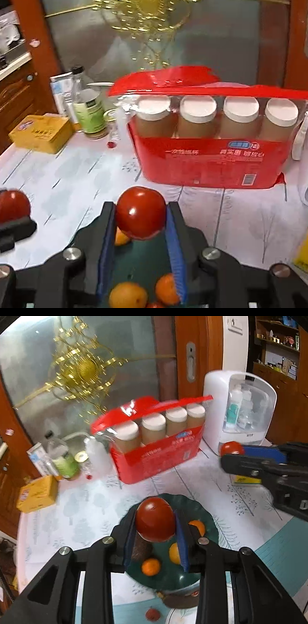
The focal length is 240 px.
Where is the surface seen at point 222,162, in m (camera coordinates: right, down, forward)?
(0.117, 0.016, 0.388)

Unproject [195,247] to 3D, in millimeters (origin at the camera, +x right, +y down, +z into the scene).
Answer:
(16, 37, 87)

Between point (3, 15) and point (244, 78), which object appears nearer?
point (244, 78)

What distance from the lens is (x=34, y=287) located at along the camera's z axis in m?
0.062

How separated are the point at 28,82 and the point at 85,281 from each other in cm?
170.9

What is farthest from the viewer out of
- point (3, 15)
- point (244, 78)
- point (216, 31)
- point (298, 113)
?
point (3, 15)

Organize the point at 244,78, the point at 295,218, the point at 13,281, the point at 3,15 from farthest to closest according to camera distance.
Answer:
the point at 3,15 → the point at 244,78 → the point at 295,218 → the point at 13,281

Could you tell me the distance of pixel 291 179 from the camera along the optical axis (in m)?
0.439

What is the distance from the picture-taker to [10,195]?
0.146 m

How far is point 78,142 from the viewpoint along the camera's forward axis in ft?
2.015

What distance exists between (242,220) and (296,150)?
226 millimetres

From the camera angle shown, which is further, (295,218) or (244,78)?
(244,78)

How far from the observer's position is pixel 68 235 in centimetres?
41.1

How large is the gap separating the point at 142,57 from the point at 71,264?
54.8 cm

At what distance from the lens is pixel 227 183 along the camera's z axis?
1.423 feet

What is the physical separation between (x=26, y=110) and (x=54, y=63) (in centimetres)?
106.4

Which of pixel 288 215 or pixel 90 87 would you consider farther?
pixel 90 87

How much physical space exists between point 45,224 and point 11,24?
5.253 ft

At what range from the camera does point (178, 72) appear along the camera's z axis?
0.333 m

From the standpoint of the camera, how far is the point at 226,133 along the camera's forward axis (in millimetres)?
349

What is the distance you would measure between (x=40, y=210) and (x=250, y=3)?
0.616 metres

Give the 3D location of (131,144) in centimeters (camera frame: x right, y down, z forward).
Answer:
(-5.2, -2.2, 54.8)

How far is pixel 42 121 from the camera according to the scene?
0.628 meters
